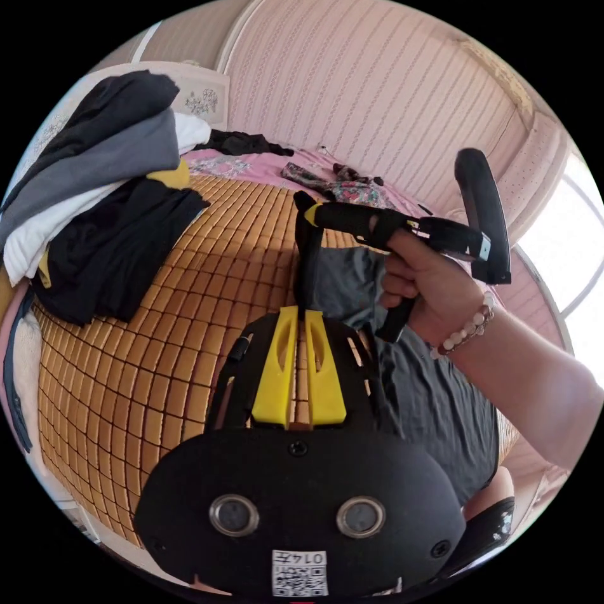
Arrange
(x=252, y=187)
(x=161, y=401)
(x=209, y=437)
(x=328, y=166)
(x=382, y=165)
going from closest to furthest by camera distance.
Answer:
(x=209, y=437)
(x=161, y=401)
(x=252, y=187)
(x=328, y=166)
(x=382, y=165)

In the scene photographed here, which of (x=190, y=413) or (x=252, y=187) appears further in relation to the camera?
(x=252, y=187)

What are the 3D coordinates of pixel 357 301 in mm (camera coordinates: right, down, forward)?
(94, -1, 294)

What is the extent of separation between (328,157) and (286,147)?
12.94 inches

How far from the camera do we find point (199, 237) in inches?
11.09

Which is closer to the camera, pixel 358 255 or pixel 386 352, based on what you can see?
pixel 386 352

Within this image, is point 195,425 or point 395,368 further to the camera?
point 395,368

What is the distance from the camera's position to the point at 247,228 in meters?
0.329

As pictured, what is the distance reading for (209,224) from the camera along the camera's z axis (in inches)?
12.15

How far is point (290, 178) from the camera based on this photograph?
54.7 cm

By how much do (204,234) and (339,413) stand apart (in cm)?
34.6

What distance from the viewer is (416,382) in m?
0.238

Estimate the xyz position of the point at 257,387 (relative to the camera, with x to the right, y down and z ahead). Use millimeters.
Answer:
(-19, 36, 68)

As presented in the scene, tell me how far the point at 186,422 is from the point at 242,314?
0.483 feet

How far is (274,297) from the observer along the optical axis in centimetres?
25.7

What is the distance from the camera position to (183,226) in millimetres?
258

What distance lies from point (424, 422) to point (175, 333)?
14.93 inches

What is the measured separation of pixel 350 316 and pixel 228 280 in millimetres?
195

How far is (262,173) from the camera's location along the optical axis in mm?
543

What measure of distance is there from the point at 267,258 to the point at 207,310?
5.32 inches

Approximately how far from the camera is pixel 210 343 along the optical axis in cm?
19.5

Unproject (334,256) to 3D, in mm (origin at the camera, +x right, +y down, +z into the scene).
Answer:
(64, -91, 344)

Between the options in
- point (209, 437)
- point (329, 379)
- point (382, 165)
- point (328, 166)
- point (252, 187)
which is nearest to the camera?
point (209, 437)
